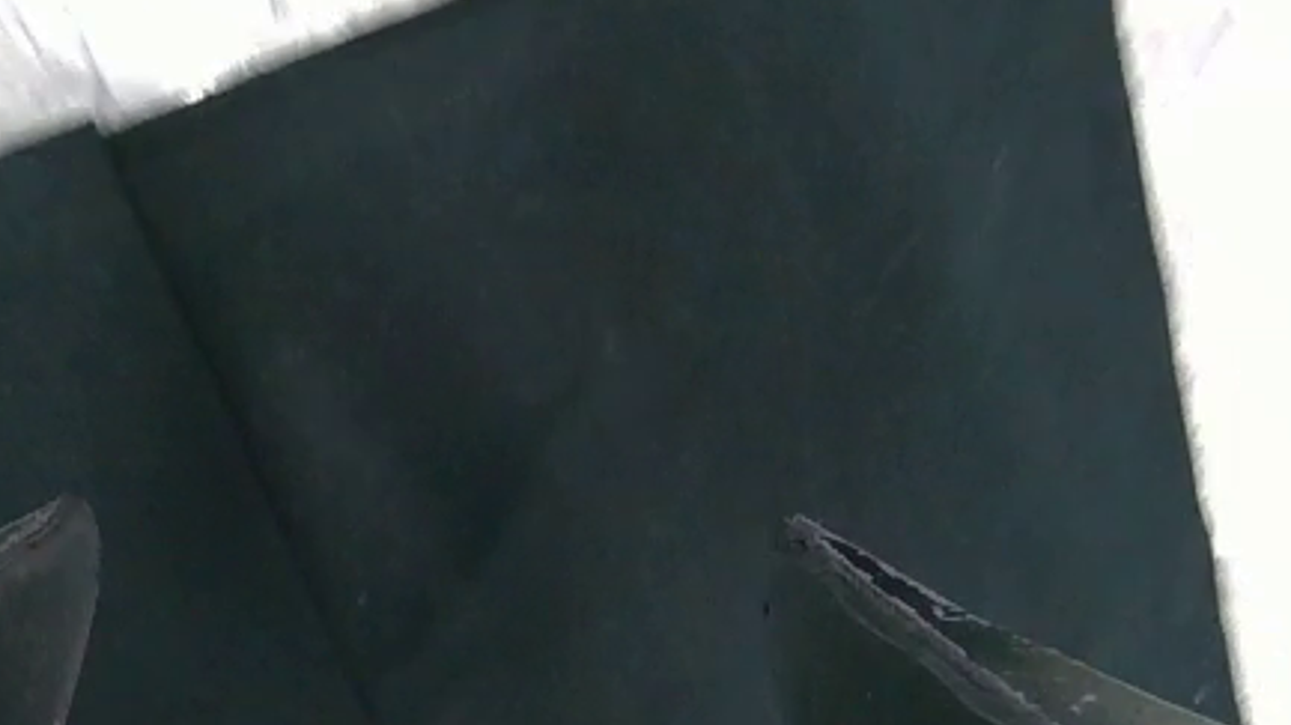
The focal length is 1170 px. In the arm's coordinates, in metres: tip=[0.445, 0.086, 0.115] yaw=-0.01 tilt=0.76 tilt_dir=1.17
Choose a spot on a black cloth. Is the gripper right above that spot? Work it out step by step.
Black cloth: at (439, 356)
Where the gripper would land: (287, 403)
Error right in the image ~ 0.032 m
Error up in the image ~ 0.008 m
Image right, in the arm's axes = (cos(yaw), sin(yaw)) = (cos(-0.01), sin(-0.01)) = (1.000, -0.010)
Image up, in the arm's axes = (-sin(yaw), cos(yaw)) = (0.010, 1.000)
Move = error right * image right + error up * image up = 0.032 * (1.000, -0.010) + 0.008 * (0.010, 1.000) = (0.032, 0.008) m
Target = tip + move = (0.445, 0.086) + (0.032, 0.008) = (0.477, 0.094) m
Length of the move = sqrt(0.032**2 + 0.008**2) = 0.033 m
Lined up (within 0.02 m)? 0.033 >= 0.02, so no
